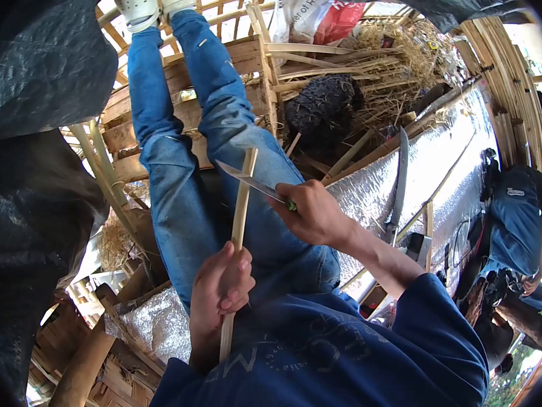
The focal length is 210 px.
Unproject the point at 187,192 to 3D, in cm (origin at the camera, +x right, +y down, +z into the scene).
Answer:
(-14.9, -2.0, 35.3)

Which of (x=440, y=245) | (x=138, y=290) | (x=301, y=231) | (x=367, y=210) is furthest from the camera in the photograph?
(x=138, y=290)

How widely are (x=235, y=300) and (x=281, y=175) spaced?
22.5 centimetres

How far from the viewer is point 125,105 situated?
49.9cm

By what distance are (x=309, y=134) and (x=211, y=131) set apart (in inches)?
17.37

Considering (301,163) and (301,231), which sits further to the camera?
(301,163)

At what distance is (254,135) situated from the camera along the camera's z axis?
0.372 meters

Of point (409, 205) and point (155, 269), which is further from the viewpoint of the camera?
point (155, 269)

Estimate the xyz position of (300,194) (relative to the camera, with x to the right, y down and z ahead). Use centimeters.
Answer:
(3.5, -1.0, 25.1)

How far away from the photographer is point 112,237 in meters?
0.718

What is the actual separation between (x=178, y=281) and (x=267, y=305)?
6.70 inches

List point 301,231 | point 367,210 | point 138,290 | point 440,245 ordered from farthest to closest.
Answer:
point 138,290 → point 440,245 → point 367,210 → point 301,231

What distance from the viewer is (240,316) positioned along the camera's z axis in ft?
0.952

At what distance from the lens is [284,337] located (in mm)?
250

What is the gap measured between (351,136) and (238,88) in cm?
64.9

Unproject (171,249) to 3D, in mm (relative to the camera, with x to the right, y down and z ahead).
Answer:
(-174, 80, 328)

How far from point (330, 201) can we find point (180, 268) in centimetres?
26.9

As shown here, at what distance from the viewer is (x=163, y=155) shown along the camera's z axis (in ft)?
1.121

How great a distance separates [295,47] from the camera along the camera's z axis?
0.721m

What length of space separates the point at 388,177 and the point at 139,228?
0.744 meters

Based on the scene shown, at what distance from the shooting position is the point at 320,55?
0.811 m

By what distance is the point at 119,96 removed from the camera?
0.467m

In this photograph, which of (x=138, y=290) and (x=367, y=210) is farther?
(x=138, y=290)
